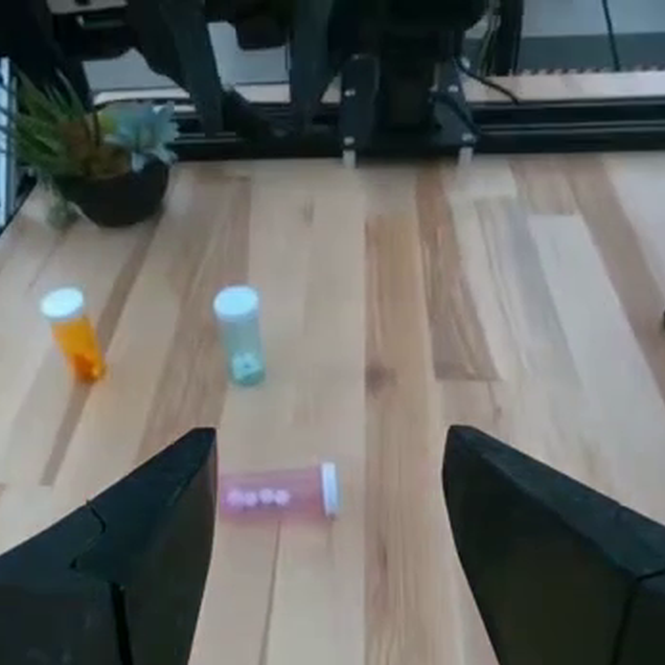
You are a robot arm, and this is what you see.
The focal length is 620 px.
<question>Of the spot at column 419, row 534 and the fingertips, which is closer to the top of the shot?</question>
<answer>the fingertips</answer>
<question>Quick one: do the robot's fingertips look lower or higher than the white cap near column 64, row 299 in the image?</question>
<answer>lower</answer>
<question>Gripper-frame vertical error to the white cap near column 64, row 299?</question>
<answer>down: 2.0 in</answer>
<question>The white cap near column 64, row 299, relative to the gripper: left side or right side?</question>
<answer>left</answer>
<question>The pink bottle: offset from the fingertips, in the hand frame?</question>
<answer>left: 0.2 in, down: 5.4 in and forward: 7.7 in</answer>
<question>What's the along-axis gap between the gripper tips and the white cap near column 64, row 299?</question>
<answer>around 10.6 in</answer>
